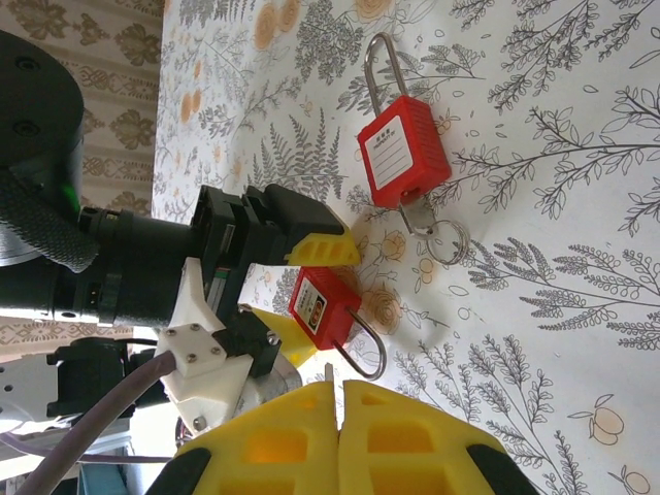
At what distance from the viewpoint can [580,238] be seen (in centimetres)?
15.4

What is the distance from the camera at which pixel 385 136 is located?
0.210 meters

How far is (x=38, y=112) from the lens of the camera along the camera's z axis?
0.409 ft

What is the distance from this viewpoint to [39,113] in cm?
12.5

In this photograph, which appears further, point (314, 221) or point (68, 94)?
point (314, 221)

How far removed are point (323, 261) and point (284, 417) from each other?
0.158 m

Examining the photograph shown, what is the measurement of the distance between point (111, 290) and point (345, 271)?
13.7 centimetres

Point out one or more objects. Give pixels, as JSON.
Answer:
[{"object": "key ring", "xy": [446, 241]}]

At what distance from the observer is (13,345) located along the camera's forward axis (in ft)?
2.104

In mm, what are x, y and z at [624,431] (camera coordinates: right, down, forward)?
(104, 66, 142)

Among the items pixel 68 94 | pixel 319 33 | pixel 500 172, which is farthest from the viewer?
pixel 319 33

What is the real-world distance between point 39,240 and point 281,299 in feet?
0.662

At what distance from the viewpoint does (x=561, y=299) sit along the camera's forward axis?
6.28 inches

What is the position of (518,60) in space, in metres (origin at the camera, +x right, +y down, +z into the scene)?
(0.081, -0.082, 0.175)

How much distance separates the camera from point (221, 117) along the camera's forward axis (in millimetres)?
435

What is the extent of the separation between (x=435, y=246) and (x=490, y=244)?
3.1cm

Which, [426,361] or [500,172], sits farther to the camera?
[426,361]

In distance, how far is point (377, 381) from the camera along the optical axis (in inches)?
9.48
